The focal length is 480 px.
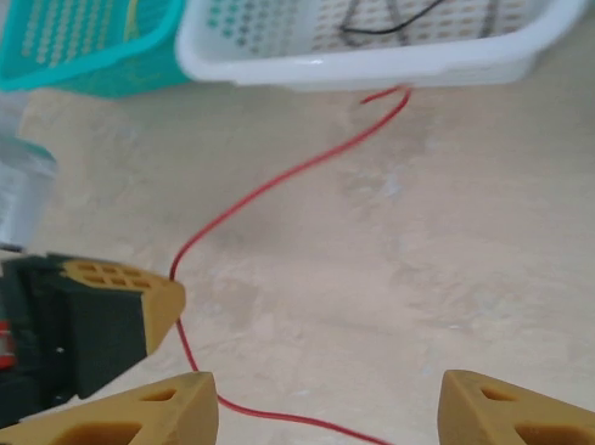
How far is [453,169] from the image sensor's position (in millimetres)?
332

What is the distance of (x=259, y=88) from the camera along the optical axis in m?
0.444

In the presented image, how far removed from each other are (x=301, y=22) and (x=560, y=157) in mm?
244

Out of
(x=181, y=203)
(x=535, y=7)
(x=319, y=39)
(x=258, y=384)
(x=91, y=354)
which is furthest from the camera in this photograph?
(x=181, y=203)

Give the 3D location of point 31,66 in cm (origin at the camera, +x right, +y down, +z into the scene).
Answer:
(-27.4, -16.1, 50.7)

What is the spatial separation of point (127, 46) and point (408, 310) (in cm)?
28.9

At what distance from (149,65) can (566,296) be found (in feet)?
1.210

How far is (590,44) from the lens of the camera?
30.1 centimetres

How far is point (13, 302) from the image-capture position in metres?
0.204

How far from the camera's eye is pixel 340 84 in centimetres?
38.3

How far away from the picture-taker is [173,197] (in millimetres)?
472

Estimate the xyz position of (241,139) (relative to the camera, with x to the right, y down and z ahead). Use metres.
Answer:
(-0.051, -0.076, 0.442)

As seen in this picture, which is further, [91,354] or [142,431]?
[91,354]

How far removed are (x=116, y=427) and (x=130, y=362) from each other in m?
0.185

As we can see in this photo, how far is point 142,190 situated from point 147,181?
0.39 inches

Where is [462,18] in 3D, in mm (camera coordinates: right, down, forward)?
(122, -151, 345)

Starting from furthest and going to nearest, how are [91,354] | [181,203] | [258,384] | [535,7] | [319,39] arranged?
[181,203], [319,39], [258,384], [535,7], [91,354]

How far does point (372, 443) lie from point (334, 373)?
0.174 ft

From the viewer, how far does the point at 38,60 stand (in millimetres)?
514

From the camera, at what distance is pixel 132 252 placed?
48.6 cm

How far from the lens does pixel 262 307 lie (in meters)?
0.391
